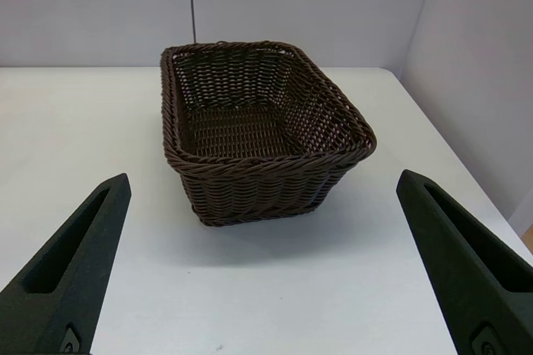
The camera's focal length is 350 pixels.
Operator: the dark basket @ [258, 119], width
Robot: 19.4 cm
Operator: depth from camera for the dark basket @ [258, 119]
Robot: 51.2 cm
